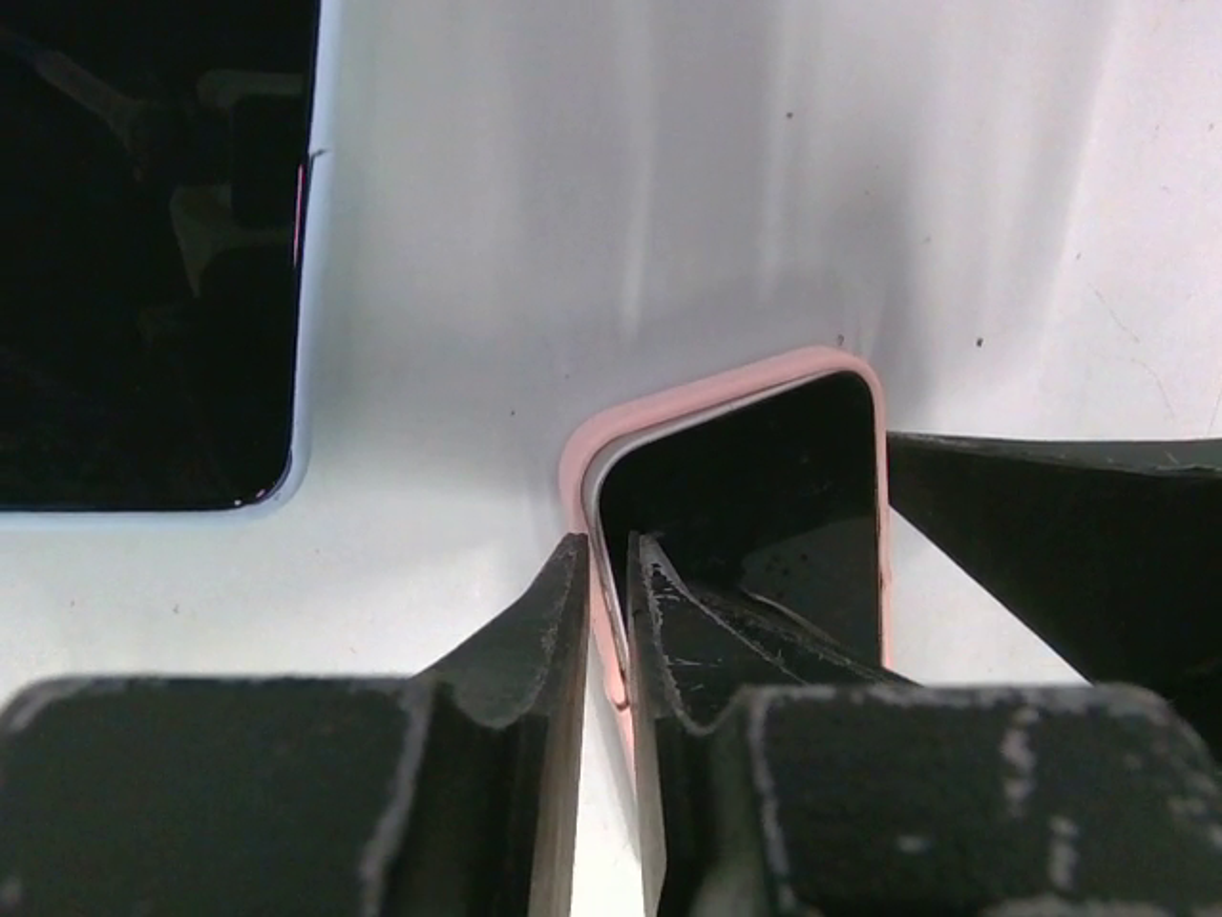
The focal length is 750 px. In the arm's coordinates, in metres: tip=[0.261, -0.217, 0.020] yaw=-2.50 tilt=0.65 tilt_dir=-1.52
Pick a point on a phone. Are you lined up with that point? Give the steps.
Phone: at (155, 142)
Where the gripper would land if lowered straight down: (595, 539)
Error right in the picture ≈ -0.066 m
Error up in the picture ≈ 0.075 m
Picture right, in the arm's axes = (cos(yaw), sin(yaw)) = (cos(-2.50), sin(-2.50)) = (-0.801, -0.598)
Picture up, in the arm's axes = (-sin(yaw), cos(yaw)) = (0.598, -0.801)
Move = error right × picture right + error up × picture up = -0.066 × (-0.801, -0.598) + 0.075 × (0.598, -0.801) = (0.098, -0.021) m
New position = tip + move = (0.261, -0.217) + (0.098, -0.021) = (0.359, -0.238) m
Length of the move = √(0.098² + (-0.021)²) = 0.100 m
Lined up (within 0.02 m)? 0.100 ≥ 0.02, so no
